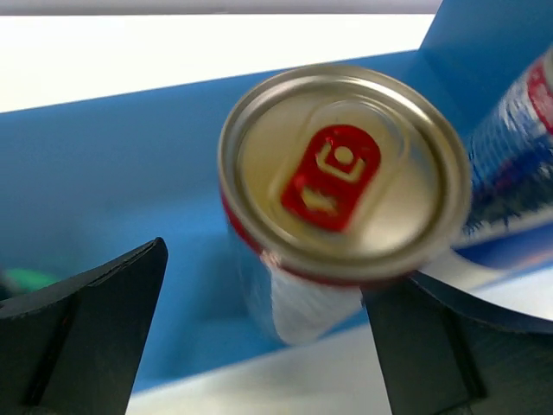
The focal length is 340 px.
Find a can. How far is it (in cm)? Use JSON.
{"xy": [344, 173], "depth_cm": 6.8}
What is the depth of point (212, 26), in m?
0.295
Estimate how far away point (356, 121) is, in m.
0.073
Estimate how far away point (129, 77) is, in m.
0.262
